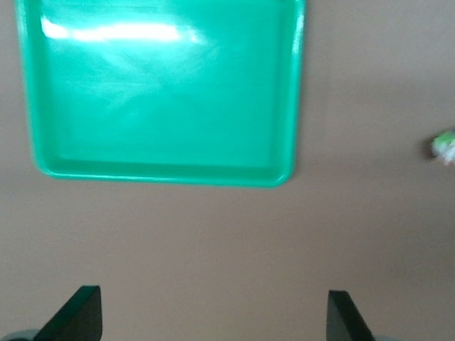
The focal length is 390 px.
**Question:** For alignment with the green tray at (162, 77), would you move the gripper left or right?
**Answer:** Left.

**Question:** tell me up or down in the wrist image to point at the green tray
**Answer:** Up.

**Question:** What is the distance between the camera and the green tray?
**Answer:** ~48.6 centimeters.

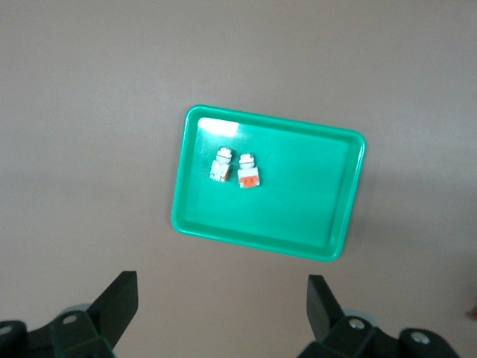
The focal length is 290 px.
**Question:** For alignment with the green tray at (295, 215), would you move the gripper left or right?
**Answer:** Right.

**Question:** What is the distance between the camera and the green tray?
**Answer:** ~57.1 centimeters.

